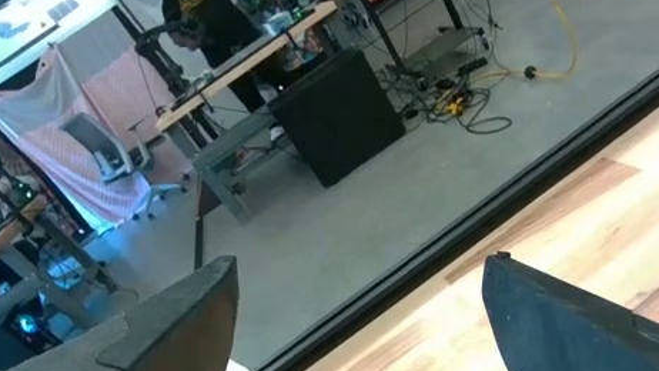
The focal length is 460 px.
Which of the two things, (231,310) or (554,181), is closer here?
(231,310)

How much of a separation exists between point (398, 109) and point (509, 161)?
1219mm

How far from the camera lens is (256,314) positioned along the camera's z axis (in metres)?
2.122

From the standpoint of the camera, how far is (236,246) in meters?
2.846

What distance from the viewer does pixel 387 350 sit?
348 millimetres

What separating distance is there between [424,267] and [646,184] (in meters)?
0.182

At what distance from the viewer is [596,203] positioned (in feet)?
1.207

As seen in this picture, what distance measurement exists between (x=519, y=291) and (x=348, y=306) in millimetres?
319

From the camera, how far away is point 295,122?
2637mm

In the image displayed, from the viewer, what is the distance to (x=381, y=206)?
7.565ft

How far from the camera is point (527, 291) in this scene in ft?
0.287

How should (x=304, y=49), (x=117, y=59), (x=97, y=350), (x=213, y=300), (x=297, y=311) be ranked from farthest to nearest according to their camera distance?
(x=117, y=59), (x=304, y=49), (x=297, y=311), (x=213, y=300), (x=97, y=350)

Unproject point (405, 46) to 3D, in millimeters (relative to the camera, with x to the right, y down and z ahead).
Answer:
(600, -1096, 3680)

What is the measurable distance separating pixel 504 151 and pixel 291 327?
1.221m

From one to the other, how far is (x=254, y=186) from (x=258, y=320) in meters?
1.606

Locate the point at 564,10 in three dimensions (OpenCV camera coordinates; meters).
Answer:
(1.534, -1.143, 3.055)

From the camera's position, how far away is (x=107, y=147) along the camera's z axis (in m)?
3.872

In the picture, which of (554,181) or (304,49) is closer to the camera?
(554,181)

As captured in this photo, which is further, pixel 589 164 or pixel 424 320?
pixel 589 164

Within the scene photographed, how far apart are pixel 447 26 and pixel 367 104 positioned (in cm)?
135.9

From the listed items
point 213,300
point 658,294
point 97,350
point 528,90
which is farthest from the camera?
point 528,90

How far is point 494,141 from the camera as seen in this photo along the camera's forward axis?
222.2 centimetres

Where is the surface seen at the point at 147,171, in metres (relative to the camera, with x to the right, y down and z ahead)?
(-1.592, -0.117, 4.008)
